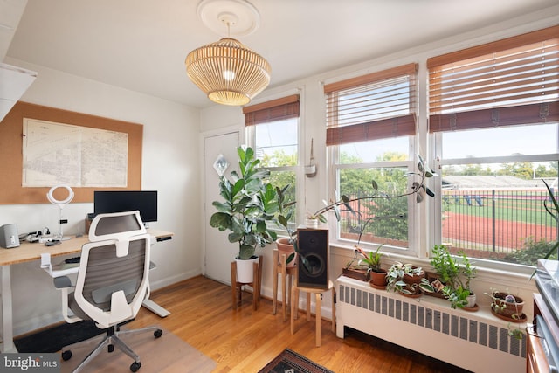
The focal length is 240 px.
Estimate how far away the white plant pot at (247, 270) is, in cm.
267.4
